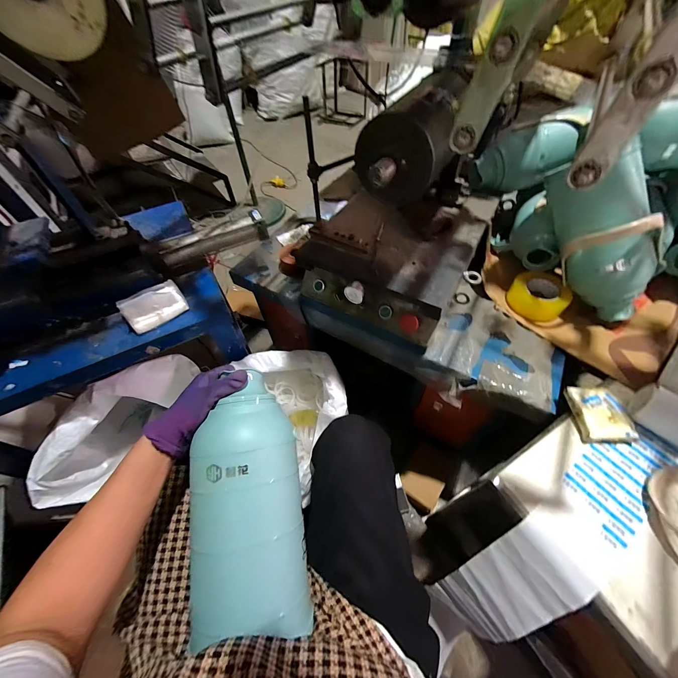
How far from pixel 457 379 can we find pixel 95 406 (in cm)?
82.9

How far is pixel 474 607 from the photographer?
1.705 feet

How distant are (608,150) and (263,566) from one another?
0.570m

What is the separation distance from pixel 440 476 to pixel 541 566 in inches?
20.82

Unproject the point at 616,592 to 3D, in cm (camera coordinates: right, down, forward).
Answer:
(38.8, 35.4, 40.4)

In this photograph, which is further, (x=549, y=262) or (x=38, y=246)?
(x=549, y=262)

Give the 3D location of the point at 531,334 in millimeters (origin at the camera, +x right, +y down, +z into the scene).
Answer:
(454, -11, 683)

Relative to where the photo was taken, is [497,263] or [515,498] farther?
[497,263]

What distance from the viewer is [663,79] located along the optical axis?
8.27 inches

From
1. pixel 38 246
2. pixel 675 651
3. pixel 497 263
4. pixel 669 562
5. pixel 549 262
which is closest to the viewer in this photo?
pixel 675 651

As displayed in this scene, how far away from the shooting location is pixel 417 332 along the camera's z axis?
628mm

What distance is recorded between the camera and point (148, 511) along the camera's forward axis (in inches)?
14.22

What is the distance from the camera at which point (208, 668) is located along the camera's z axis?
241mm

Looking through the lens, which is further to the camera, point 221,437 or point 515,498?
point 515,498

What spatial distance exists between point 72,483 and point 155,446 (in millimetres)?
543

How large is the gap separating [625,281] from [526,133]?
41.4cm

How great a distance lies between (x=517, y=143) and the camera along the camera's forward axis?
0.709m

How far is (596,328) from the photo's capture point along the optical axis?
0.686m

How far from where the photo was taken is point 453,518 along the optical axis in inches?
31.03

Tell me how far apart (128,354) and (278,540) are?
19.57 inches

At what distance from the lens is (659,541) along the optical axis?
1.436 feet

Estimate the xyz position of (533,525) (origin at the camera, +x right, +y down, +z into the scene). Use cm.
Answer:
(30.4, 29.2, 45.2)

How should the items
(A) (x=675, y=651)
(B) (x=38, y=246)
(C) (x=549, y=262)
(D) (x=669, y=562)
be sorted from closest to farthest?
(A) (x=675, y=651)
(D) (x=669, y=562)
(B) (x=38, y=246)
(C) (x=549, y=262)
